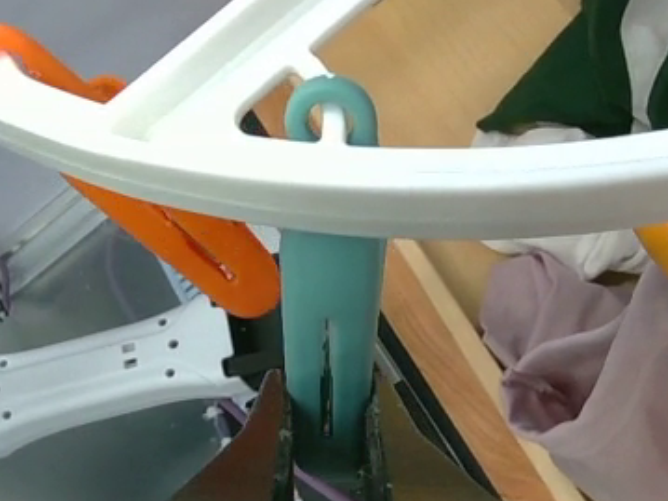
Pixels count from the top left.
[request] What's the range from the camera to the surface at (x=227, y=475)?
[reply] Roughly 8.9cm.
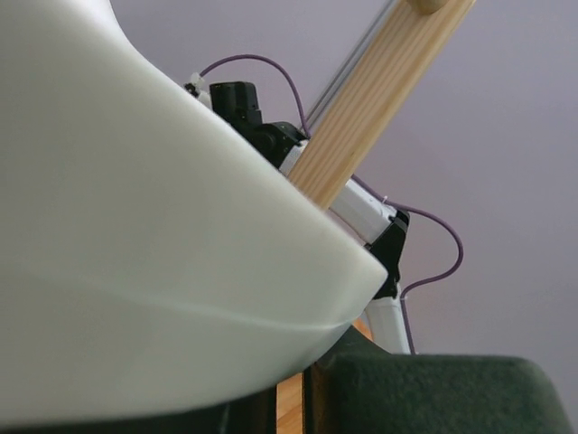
[request] What's the range from the camera to the surface at (x=558, y=20)?
[reply] Roughly 68.6cm.
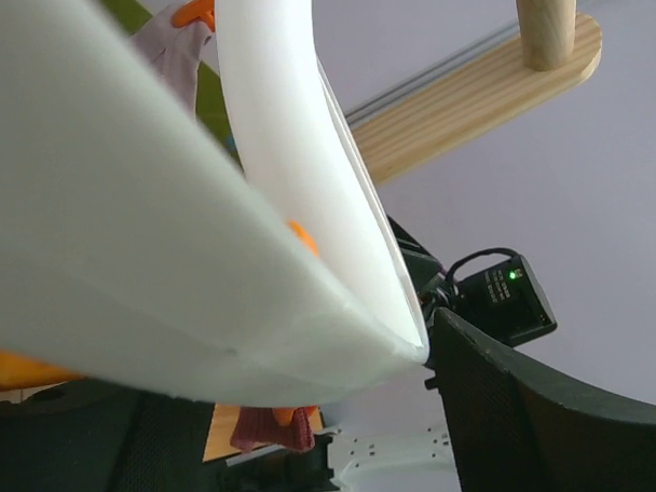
[request] What's the range from the camera to the surface at (x=492, y=179)?
[reply] Roughly 92.5cm.
